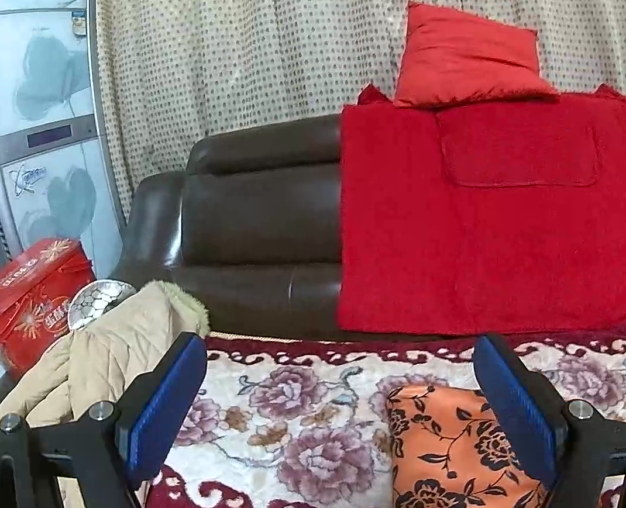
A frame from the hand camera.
Query: Depth reading at the beige quilted jacket at (105,372) in millimeters? Tell me briefly.
Result: It's about 451 millimeters away.
Query: Depth reading at pixel (581,393) in millimeters? Tell me briefly.
Result: It's about 413 millimeters away.
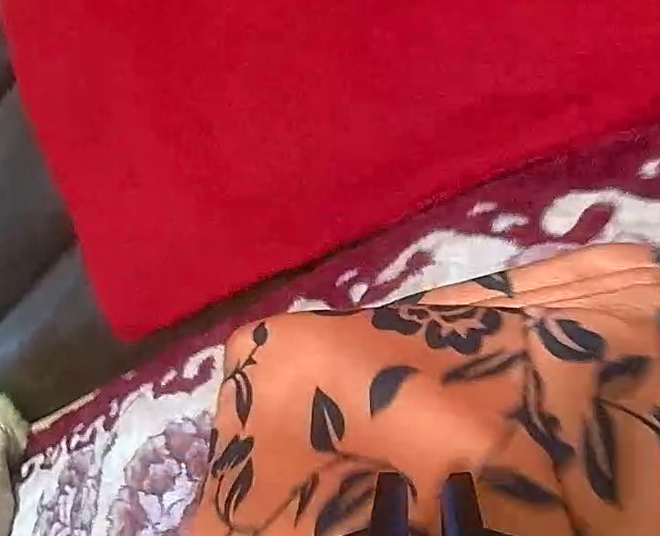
Query: Depth reading at the orange garment at (495,391) in millimeters? Tell me briefly.
Result: It's about 160 millimeters away.
Query: Depth reading at pixel (194,449) in millimeters? Tell me briefly.
Result: It's about 387 millimeters away.
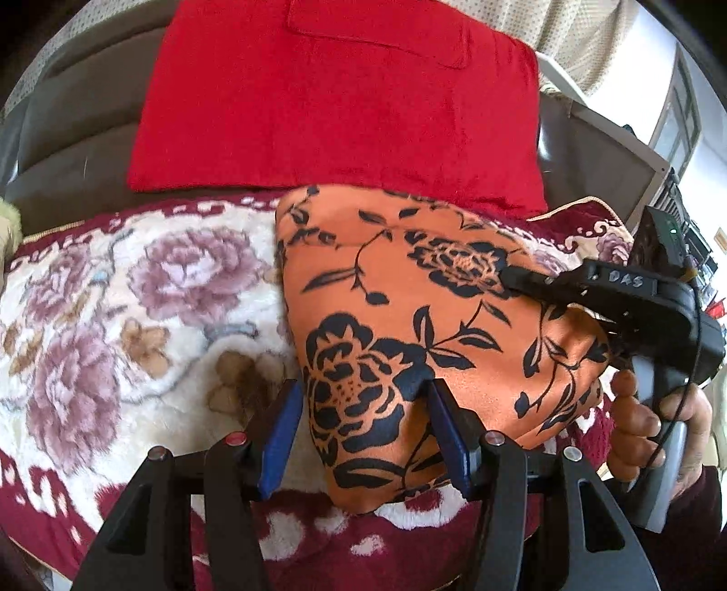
Query: Depth reading at the orange floral garment at (423,318) in millimeters? Tell me briefly.
Result: It's about 147 millimeters away.
Query: Depth reading at the red cushion at (336,100) in millimeters? Tell me briefly.
Result: It's about 358 millimeters away.
